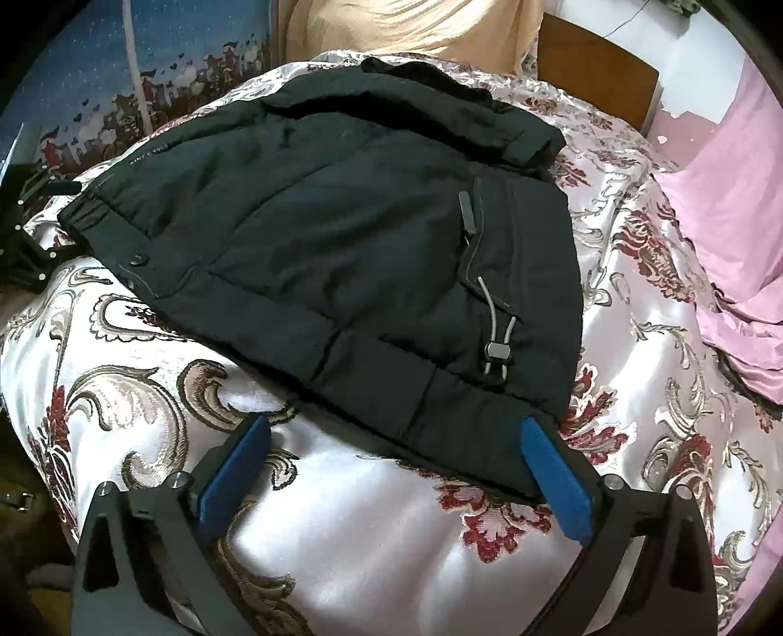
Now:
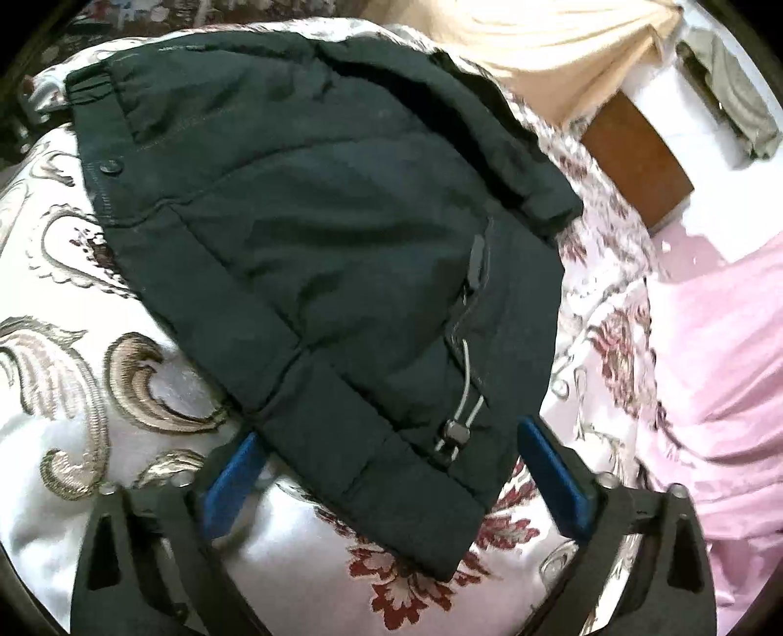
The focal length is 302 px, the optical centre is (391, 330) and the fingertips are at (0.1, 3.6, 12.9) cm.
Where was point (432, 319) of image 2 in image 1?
[444, 270]
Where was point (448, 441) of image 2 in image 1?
[492, 361]
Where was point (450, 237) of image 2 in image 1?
[436, 202]
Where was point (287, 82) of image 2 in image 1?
[253, 143]
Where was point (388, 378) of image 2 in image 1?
[418, 325]
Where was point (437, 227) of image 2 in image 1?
[421, 199]
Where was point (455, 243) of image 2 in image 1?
[442, 204]
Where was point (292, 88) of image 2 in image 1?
[259, 146]
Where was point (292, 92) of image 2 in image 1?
[261, 149]
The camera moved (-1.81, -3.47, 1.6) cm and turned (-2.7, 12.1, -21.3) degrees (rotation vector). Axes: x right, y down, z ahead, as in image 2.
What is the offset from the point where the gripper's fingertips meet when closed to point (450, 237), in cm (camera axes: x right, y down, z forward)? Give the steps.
In image 1: (436, 202)
Lens distortion: too large to triangulate
Depth by eye: about 19.6 cm
Right of the camera: about 4.0 cm
Down from the camera: about -6.3 cm
Offset = (right, down, depth) - fingertips = (4.0, -6.3, 19.6) - (0.1, 3.6, 12.9) = (3.9, -9.9, 6.7) cm
Between the fingers? no
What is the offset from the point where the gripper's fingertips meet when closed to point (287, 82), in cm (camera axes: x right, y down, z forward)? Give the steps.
In image 1: (253, 143)
Lens distortion: too large to triangulate
Depth by eye: about 16.8 cm
Right of the camera: about -8.3 cm
Down from the camera: about -19.7 cm
Offset = (right, down, depth) - fingertips = (-8.3, -19.7, 16.8) - (0.1, 3.6, 12.9) = (-8.4, -23.3, 3.9) cm
Between the fingers? no
